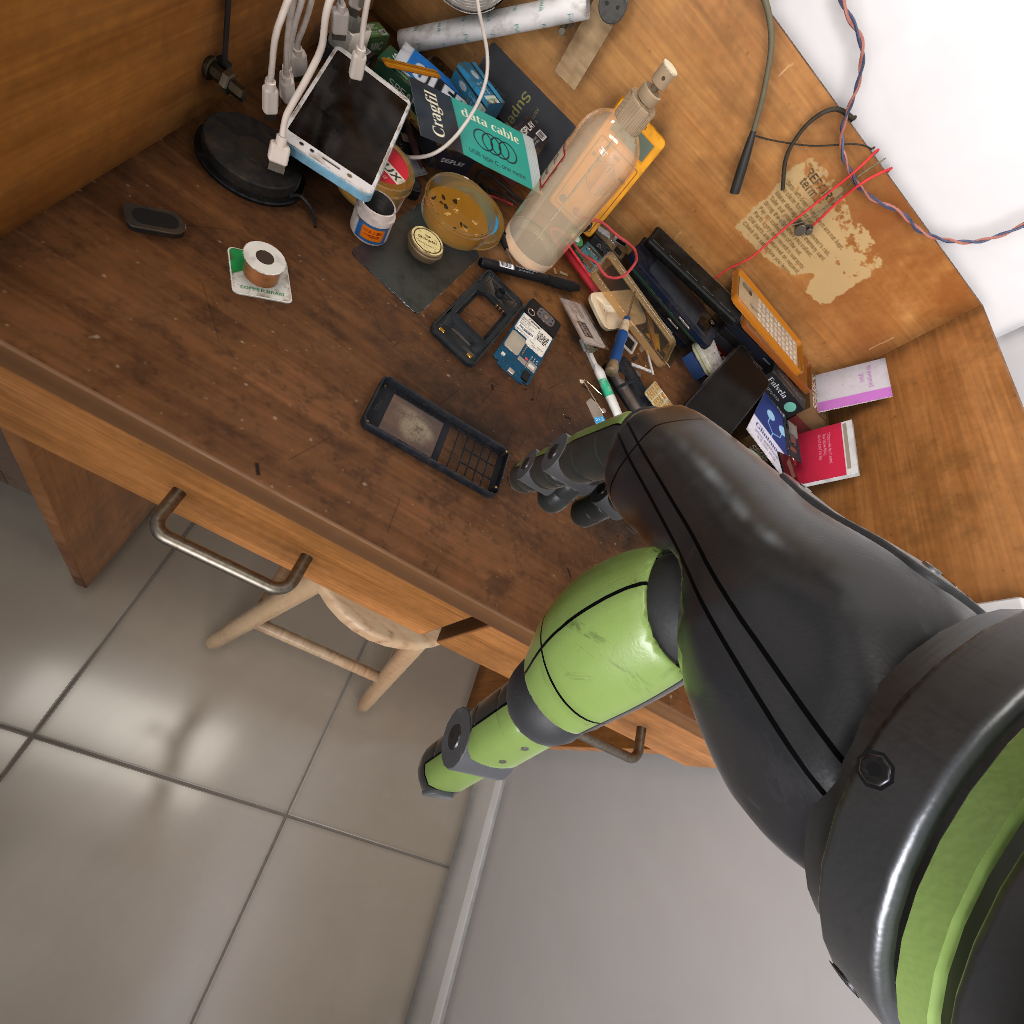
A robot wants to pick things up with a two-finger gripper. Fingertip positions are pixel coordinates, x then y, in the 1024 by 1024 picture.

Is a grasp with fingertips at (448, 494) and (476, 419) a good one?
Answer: Yes

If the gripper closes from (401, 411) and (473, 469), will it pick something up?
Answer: No

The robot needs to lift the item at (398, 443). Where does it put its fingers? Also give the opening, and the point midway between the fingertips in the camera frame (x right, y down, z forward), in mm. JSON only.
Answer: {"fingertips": [[424, 476], [451, 408]], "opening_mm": 73, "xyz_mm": [-60, -58, 411]}

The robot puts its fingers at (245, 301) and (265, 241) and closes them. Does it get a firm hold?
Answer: Yes

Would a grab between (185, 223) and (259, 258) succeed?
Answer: No

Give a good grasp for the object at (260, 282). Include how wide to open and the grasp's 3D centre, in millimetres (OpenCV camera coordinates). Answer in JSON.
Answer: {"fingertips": [[223, 257], [294, 286]], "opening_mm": 47, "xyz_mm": [-183, -174, 370]}

